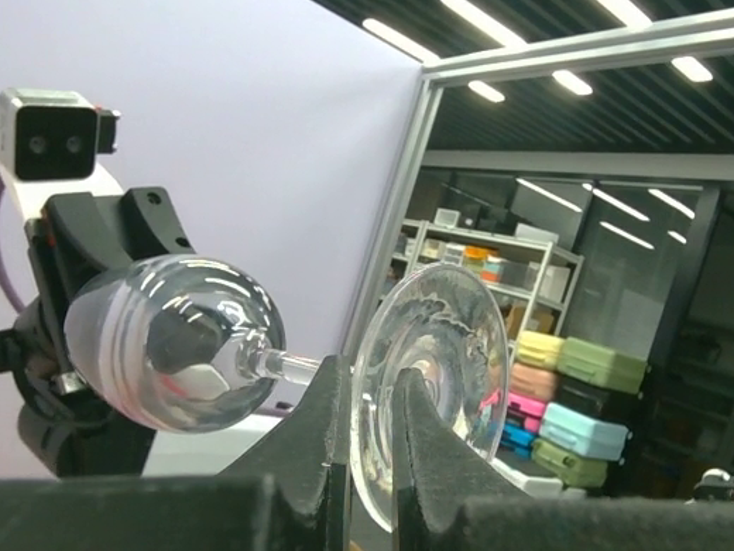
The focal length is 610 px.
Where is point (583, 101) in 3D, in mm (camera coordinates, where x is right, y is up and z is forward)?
(1371, 1100, 3874)

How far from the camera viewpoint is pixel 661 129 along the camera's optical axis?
3.87m

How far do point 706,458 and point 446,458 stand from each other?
14.662 ft

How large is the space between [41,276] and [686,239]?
14.513 feet

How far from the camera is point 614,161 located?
4386 millimetres

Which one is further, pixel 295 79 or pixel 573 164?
pixel 573 164

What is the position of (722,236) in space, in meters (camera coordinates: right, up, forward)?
(2.399, 0.261, 4.081)

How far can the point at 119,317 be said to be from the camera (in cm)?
23.9

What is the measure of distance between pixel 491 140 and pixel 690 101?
69.10 inches

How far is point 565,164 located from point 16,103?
4724 mm

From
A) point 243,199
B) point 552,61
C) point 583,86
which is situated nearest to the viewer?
point 552,61

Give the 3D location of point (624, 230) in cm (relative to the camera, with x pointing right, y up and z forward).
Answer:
(187.4, 32.1, 441.9)

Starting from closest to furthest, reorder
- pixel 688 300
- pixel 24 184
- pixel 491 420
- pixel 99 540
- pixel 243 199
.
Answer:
pixel 99 540 < pixel 491 420 < pixel 24 184 < pixel 243 199 < pixel 688 300

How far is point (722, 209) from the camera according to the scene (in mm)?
4066

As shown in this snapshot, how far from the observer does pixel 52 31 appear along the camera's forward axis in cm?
66.3

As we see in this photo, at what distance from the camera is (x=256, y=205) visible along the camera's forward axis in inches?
32.16

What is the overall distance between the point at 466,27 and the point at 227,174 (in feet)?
9.56

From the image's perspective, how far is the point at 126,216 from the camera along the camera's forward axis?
1.063ft

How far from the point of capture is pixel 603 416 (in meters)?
3.68

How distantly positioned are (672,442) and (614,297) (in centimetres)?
105.1

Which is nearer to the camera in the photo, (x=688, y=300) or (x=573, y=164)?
(x=688, y=300)

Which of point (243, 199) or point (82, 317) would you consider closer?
point (82, 317)

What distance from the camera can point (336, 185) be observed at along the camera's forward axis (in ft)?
2.87
